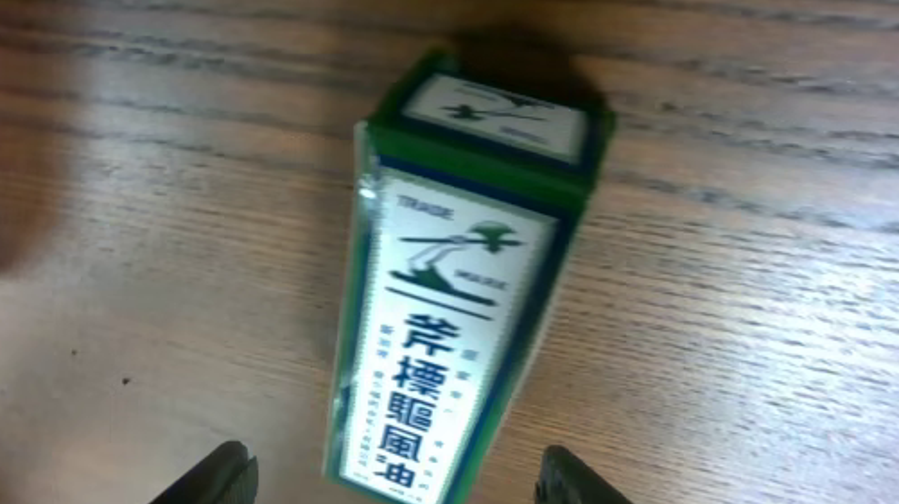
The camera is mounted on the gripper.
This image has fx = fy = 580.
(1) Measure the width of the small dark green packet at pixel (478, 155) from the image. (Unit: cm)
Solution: 3.0 centimetres
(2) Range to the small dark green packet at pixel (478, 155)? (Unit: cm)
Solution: 7.4 centimetres
